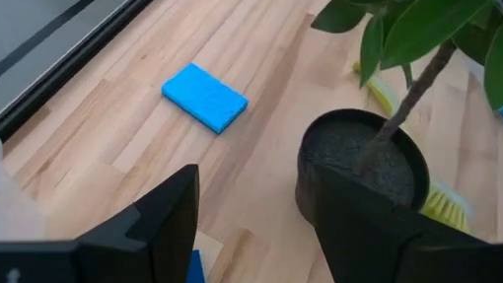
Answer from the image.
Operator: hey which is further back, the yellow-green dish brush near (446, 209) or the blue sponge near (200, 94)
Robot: The blue sponge is further.
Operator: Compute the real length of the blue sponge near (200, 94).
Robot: That's around 103 mm.
